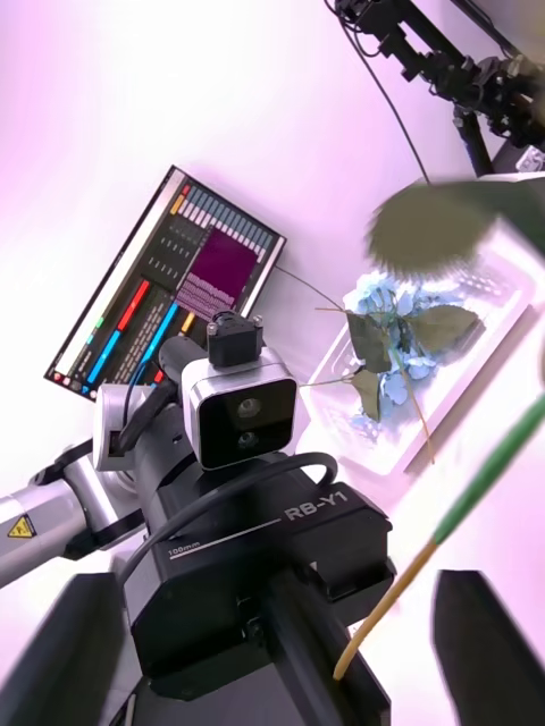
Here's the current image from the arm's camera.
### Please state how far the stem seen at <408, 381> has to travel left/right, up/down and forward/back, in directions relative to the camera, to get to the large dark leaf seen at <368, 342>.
Left by 0.072 m, up by 0.064 m and back by 0.028 m

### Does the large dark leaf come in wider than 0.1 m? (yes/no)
No

